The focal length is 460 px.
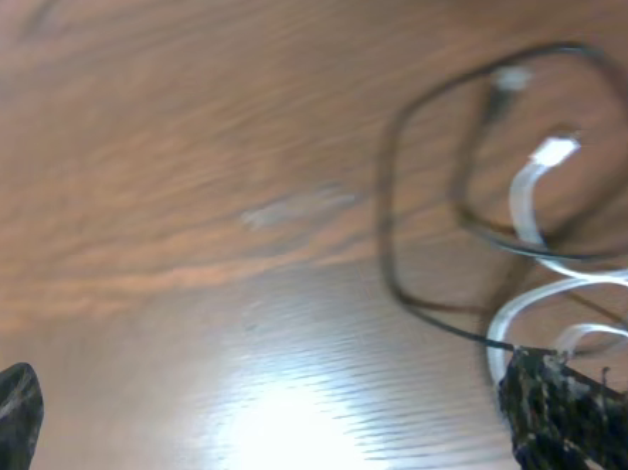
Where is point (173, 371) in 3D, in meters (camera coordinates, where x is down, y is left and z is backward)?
(0.107, 0.110, -0.349)

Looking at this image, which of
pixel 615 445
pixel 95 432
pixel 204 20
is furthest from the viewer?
pixel 95 432

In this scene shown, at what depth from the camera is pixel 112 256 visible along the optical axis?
0.355 meters

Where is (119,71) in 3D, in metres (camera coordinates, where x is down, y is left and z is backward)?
(-0.131, 0.155, -0.350)

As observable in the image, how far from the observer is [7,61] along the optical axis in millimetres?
366

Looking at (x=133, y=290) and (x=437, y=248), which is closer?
(x=437, y=248)

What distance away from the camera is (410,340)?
32.0cm

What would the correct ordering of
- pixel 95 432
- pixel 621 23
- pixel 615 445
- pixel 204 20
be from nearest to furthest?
1. pixel 615 445
2. pixel 621 23
3. pixel 204 20
4. pixel 95 432

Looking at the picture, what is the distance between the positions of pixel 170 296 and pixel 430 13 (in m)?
0.272

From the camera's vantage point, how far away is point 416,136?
12.46 inches

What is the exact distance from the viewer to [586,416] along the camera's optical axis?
0.076 m

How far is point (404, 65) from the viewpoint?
31.7 cm

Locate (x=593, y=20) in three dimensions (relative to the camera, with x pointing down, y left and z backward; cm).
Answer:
(-13.0, -16.8, -29.9)

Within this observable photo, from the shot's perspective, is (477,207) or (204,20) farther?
(204,20)

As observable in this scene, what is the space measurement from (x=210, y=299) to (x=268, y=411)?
93mm

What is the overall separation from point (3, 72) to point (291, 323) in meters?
0.326

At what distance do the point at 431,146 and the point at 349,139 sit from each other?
0.054 meters

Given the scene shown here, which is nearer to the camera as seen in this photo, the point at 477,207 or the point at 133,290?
the point at 477,207

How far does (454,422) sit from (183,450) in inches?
7.95

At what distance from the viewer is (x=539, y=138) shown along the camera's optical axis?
0.305 meters

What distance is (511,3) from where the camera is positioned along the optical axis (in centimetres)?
30.6

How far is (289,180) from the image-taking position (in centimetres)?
33.1

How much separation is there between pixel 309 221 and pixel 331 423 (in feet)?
0.476
